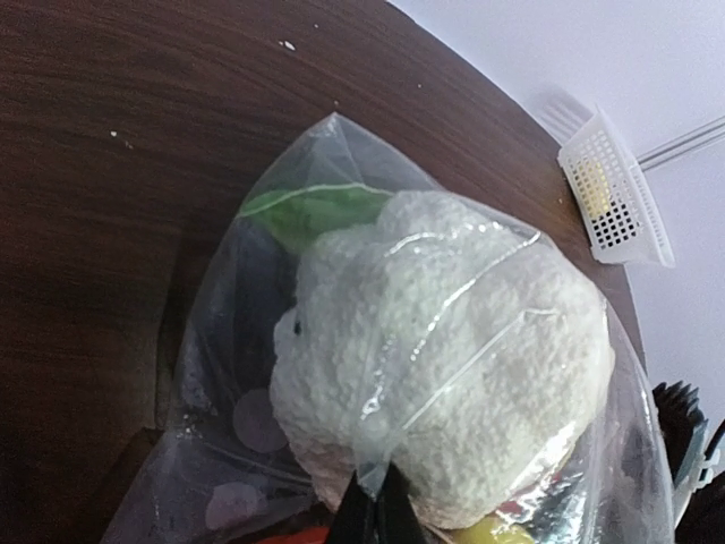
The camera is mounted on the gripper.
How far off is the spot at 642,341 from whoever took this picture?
66.1 cm

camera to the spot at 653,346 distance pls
64.1 cm

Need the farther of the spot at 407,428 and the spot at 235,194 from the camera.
the spot at 235,194

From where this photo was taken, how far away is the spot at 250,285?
15.7 cm

